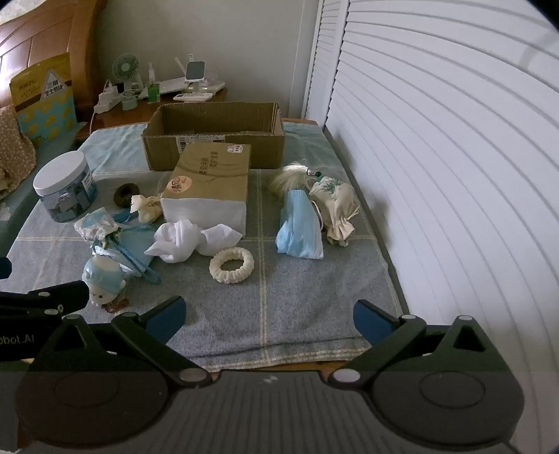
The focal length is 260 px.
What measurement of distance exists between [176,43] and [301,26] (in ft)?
1.636

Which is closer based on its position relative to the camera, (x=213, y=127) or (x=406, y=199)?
(x=406, y=199)

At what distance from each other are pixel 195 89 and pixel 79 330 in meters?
0.947

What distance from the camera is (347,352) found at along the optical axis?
0.724 feet

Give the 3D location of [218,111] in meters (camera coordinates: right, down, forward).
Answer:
(-0.104, -0.246, 0.449)

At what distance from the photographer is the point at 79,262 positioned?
0.865 feet

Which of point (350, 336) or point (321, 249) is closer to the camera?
point (350, 336)

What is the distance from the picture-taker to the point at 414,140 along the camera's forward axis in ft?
0.838

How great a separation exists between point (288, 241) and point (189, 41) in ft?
3.255

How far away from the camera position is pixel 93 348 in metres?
0.057

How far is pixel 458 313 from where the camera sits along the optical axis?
0.614ft

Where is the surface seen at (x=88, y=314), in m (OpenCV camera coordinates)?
(-0.199, 0.080, 0.222)

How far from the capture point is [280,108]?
40.97 inches

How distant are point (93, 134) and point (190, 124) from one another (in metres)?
0.290

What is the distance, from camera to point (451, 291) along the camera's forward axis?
200 mm

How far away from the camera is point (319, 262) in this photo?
29.3cm

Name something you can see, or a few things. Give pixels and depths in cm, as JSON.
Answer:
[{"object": "cloth", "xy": [297, 307], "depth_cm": 25.4}, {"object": "carton", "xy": [216, 136], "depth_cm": 35.8}, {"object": "tissue pack", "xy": [209, 181], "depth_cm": 28.2}]

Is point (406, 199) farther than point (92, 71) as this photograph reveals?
No
